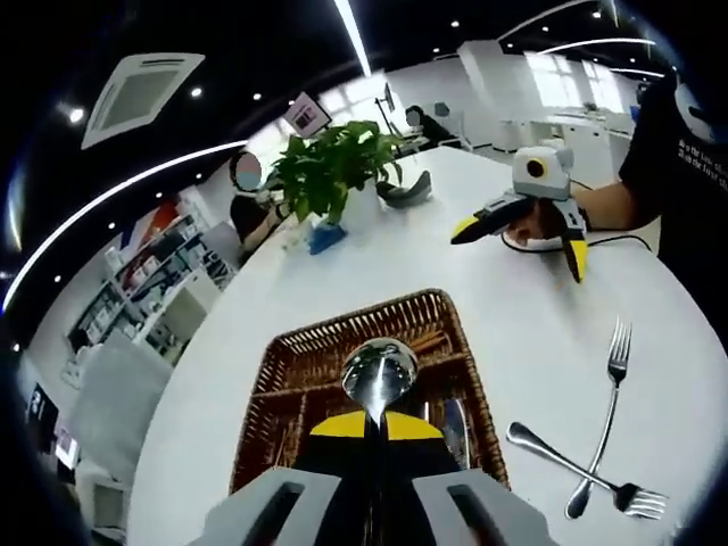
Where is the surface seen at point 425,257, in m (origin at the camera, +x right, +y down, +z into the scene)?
(0.090, -0.067, 0.432)

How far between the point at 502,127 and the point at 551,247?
3.769m

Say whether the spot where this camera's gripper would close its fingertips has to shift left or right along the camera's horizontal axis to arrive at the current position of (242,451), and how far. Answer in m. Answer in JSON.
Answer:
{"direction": "left", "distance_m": 0.124}

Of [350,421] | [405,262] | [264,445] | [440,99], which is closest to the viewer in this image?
[350,421]

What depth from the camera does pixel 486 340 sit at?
0.256 metres

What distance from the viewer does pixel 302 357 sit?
291 millimetres

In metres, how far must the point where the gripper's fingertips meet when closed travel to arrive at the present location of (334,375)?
0.147

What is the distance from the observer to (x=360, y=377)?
11.7 centimetres

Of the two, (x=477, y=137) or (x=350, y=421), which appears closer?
(x=350, y=421)

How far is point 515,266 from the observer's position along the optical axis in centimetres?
35.9

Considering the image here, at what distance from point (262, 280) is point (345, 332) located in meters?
0.309

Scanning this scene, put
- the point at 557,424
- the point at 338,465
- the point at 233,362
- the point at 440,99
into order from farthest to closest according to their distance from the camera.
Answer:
the point at 440,99 > the point at 233,362 > the point at 557,424 > the point at 338,465

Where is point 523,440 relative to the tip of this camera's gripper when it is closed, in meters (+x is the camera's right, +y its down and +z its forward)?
(0.132, 0.079, 0.029)

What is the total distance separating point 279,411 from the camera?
22.7 centimetres

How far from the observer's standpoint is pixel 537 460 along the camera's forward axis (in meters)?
0.134

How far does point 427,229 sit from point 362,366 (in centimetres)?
47.7

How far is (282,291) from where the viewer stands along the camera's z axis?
17.09 inches

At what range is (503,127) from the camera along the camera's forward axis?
2.678 meters

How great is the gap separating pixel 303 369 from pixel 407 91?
4.826m

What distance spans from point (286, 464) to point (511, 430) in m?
0.212

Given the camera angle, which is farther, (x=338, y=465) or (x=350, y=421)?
(x=350, y=421)

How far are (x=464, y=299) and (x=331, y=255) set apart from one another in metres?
0.311

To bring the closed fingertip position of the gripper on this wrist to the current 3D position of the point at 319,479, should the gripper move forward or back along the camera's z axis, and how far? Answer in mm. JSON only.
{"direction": "back", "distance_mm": 72}

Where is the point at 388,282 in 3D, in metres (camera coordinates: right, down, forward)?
(0.019, -0.019, 0.389)

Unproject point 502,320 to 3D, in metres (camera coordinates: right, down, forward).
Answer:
(0.159, 0.033, 0.275)

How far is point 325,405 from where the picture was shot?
221 mm

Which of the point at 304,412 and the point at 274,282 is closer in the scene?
the point at 304,412
